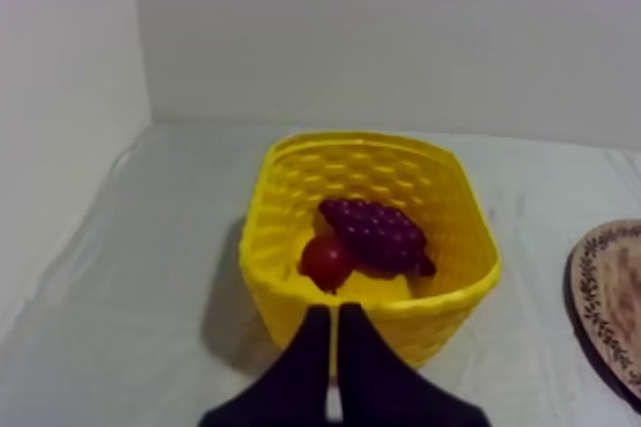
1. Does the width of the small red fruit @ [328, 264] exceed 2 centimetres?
yes
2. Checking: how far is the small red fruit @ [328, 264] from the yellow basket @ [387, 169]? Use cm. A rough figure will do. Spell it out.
twelve centimetres
